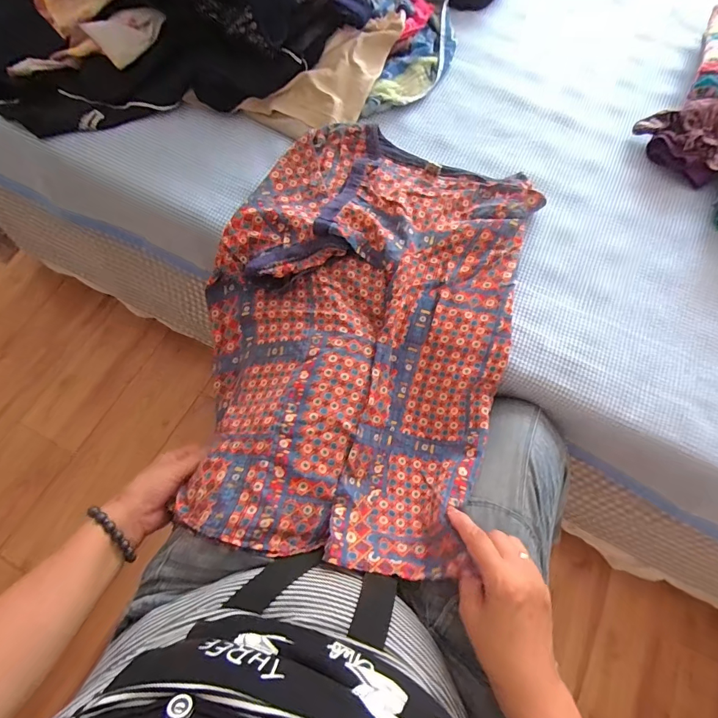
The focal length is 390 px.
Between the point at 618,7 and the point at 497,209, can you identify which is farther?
the point at 618,7

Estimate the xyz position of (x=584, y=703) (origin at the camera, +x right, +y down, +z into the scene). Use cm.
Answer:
(43.8, 66.9, 76.5)

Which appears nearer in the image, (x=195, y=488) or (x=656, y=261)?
(x=195, y=488)

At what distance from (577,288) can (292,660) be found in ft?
1.69

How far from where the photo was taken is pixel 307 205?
52.0 cm

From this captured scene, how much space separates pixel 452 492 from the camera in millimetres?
419

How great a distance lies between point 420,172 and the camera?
548 mm

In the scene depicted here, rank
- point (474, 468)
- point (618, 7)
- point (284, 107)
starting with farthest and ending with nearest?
point (618, 7) → point (284, 107) → point (474, 468)

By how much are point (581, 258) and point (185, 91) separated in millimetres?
594

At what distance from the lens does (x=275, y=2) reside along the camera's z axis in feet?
1.60

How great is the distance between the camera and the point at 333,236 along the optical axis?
0.47m

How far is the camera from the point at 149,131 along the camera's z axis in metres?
0.56

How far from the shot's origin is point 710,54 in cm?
59.0

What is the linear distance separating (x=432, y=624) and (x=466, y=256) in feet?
1.34

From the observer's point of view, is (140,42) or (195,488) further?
(140,42)

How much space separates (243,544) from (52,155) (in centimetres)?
55.9

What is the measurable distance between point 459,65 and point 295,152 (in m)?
0.31

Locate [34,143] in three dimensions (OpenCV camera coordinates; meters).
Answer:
(-0.419, -0.279, 0.509)

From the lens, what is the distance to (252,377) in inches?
19.37

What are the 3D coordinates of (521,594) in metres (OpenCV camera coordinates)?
(0.132, 0.190, 0.319)

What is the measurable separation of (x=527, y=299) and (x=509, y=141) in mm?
253

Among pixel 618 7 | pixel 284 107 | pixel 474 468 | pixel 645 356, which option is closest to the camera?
pixel 474 468

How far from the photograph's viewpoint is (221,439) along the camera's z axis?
0.46 m
